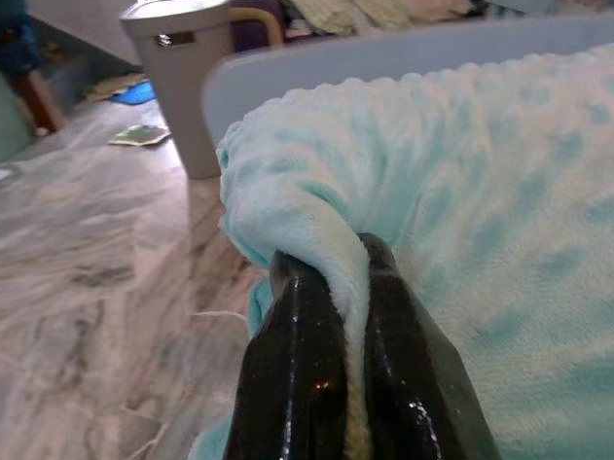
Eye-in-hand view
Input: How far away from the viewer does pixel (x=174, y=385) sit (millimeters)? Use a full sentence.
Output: From the viewpoint of this photo, pixel (x=174, y=385) is 833 mm away.
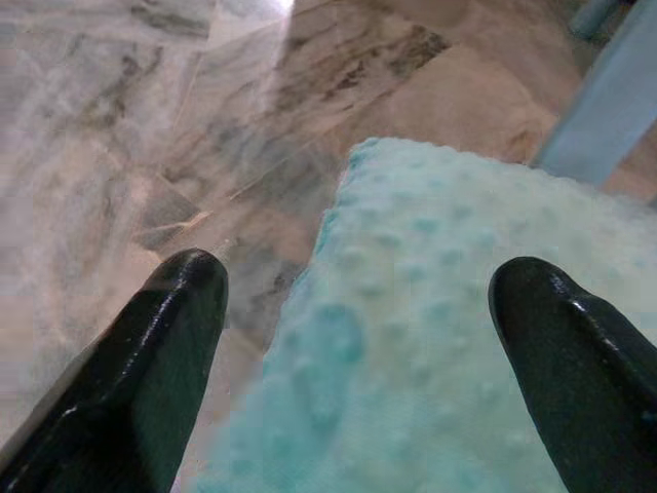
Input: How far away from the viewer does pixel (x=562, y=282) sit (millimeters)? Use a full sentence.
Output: From the viewpoint of this photo, pixel (x=562, y=282) is 82 mm away.
